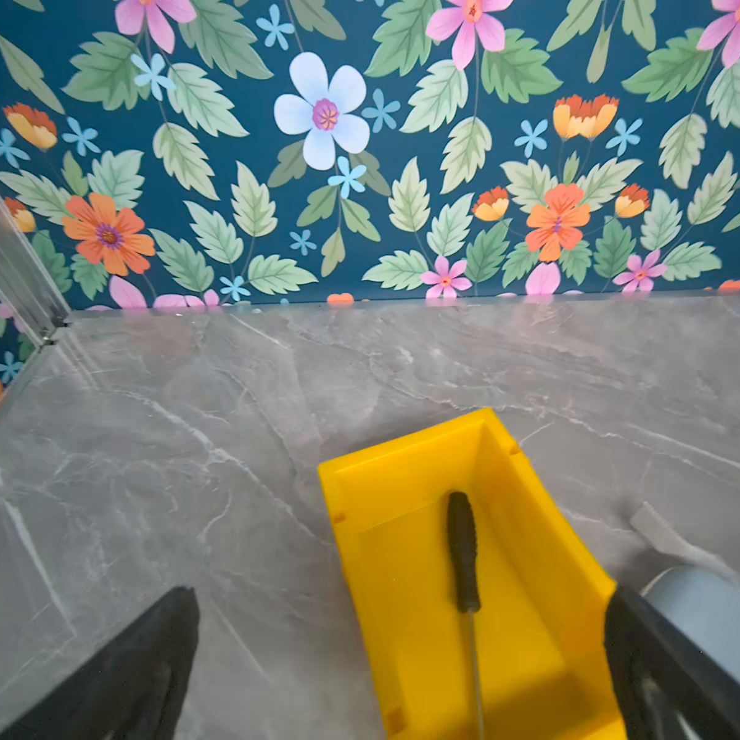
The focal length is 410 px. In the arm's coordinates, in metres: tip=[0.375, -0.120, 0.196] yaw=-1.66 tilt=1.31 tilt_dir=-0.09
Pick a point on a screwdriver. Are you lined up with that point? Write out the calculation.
Screwdriver: pixel (462, 528)
Spot straight below the gripper: (401, 728)
Offset right in the image ≈ 0.041 m
Offset up in the image ≈ 0.109 m
Image right, in the arm's axes = (cos(yaw), sin(yaw)) = (cos(-1.66), sin(-1.66)) = (-0.089, -0.996)
Image up, in the arm's axes = (-sin(yaw), cos(yaw)) = (0.996, -0.089)
Move = offset right × image right + offset up × image up = 0.041 × (-0.089, -0.996) + 0.109 × (0.996, -0.089) = (0.105, -0.051) m
Goal = tip + move = (0.375, -0.120) + (0.105, -0.051) = (0.480, -0.171) m
Length of the move = √(0.105² + (-0.051)²) = 0.117 m
Lined up (within 0.02 m)? 0.117 ≥ 0.02, so no
